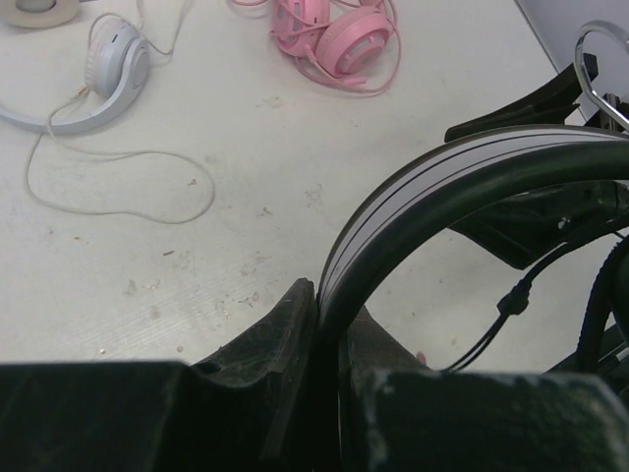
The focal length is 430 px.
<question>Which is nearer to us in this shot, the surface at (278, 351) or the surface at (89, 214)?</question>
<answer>It's the surface at (278, 351).</answer>
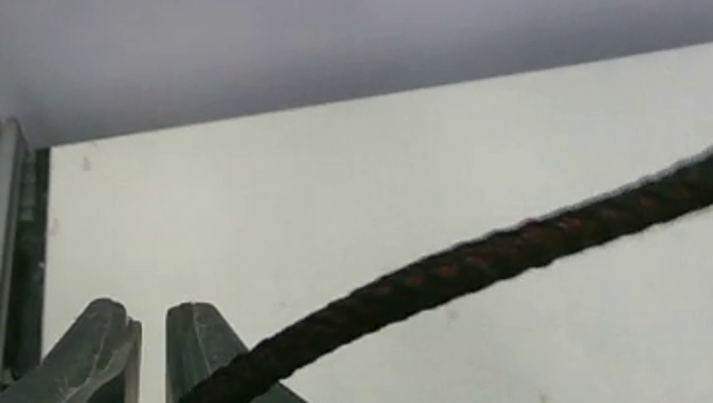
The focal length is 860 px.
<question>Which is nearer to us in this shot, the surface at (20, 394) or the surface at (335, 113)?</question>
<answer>It's the surface at (20, 394).</answer>
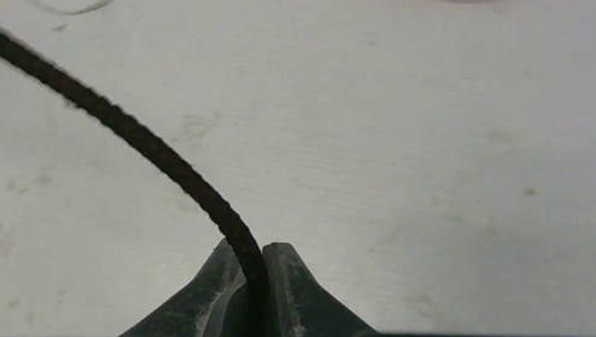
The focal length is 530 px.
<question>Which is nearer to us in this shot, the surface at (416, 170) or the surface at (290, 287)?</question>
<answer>It's the surface at (290, 287).</answer>
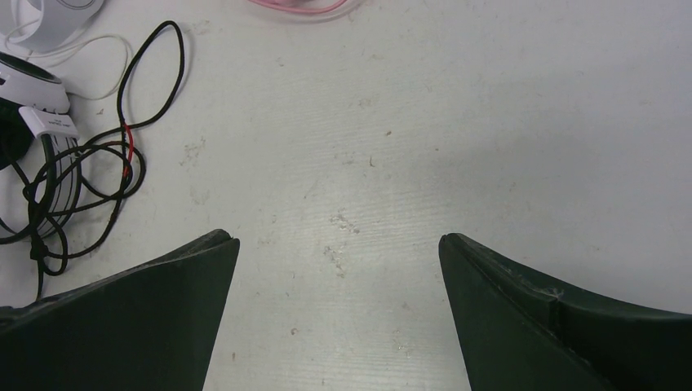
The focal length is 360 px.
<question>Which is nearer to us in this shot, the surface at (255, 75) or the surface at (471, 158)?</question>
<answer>It's the surface at (471, 158).</answer>
